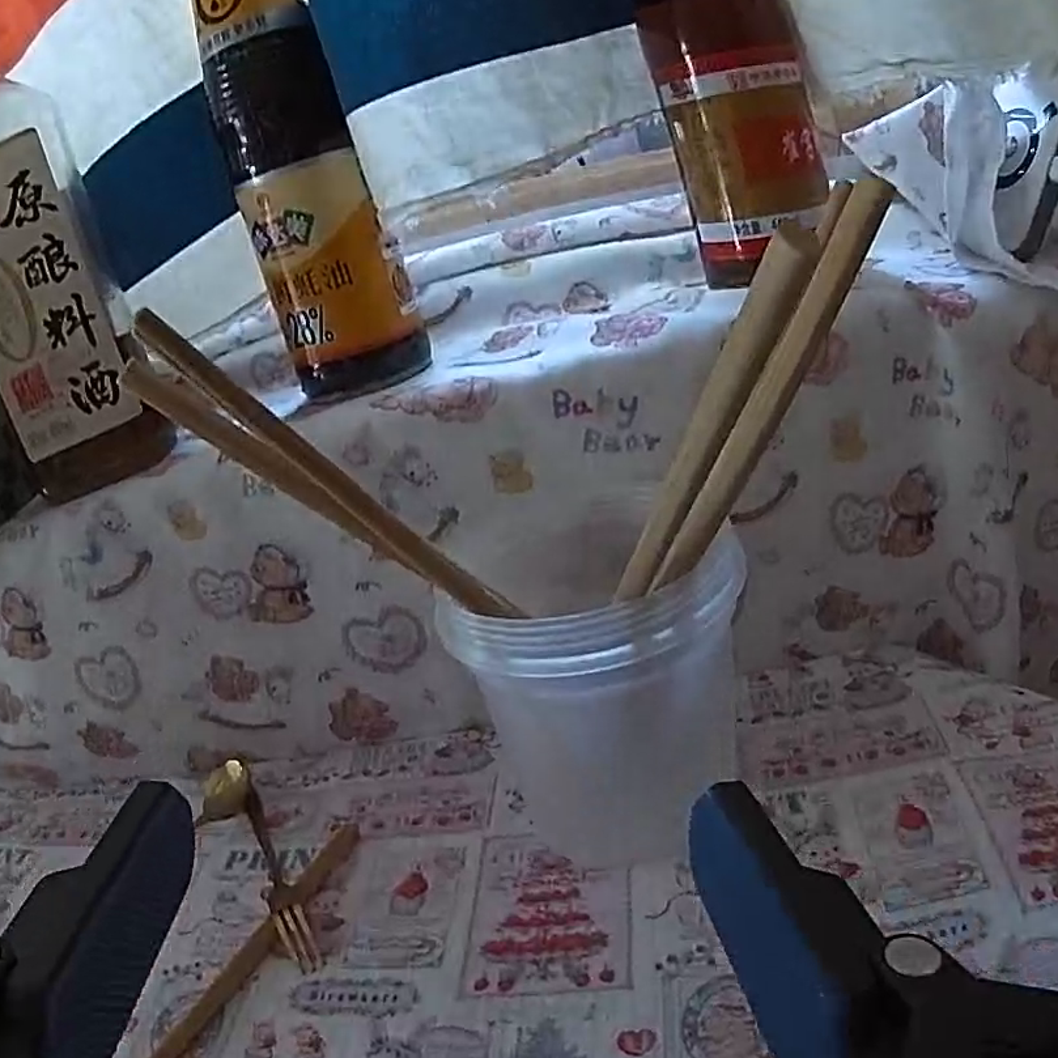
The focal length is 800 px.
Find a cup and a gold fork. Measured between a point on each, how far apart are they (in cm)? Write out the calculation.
Cup: at (607, 702), depth ≈ 21.9 cm
Gold fork: at (229, 791), depth ≈ 34.5 cm
Offset across the image ≈ 15.5 cm
Depth offset = 34.5 - 21.9 = 12.6 cm
Straight-line distance = √(offset across the image² + depth offset²) = √(15.5² + 12.6²) = 20.0 cm
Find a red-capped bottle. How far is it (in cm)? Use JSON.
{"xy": [716, 24], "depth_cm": 24.8}
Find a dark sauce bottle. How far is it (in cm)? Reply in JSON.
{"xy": [330, 266], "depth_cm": 30.0}
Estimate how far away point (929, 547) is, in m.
0.294
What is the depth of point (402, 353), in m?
0.325
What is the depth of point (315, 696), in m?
0.352
